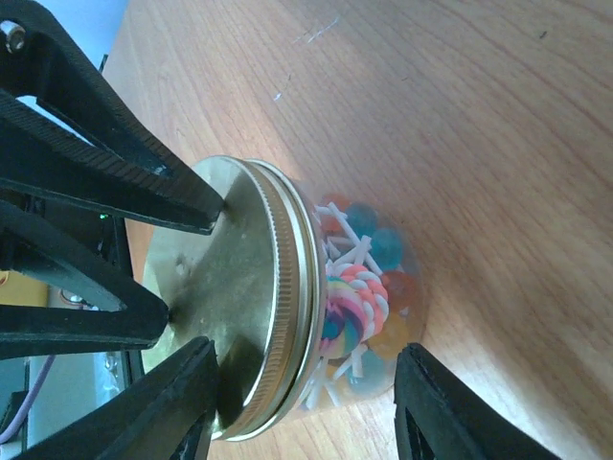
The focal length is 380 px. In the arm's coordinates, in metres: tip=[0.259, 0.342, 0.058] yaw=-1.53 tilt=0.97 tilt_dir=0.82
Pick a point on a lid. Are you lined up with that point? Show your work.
Lid: pixel (241, 287)
Going straight down, the gripper lands at: (311, 362)
Offset right in the image ~ -0.011 m
Offset up in the image ~ 0.018 m
Image right, in the arm's axes = (cos(yaw), sin(yaw)) = (cos(-1.53), sin(-1.53)) = (0.041, -0.999)
Image up, in the arm's axes = (-sin(yaw), cos(yaw)) = (0.999, 0.041)
Move = offset right * image right + offset up * image up = -0.011 * (0.041, -0.999) + 0.018 * (0.999, 0.041) = (0.018, 0.012) m
New position = tip + move = (0.259, 0.342) + (0.018, 0.012) = (0.277, 0.354) m
Length of the move = sqrt(0.018**2 + 0.012**2) = 0.022 m
Lined up (within 0.02 m)? 0.022 >= 0.02, so no
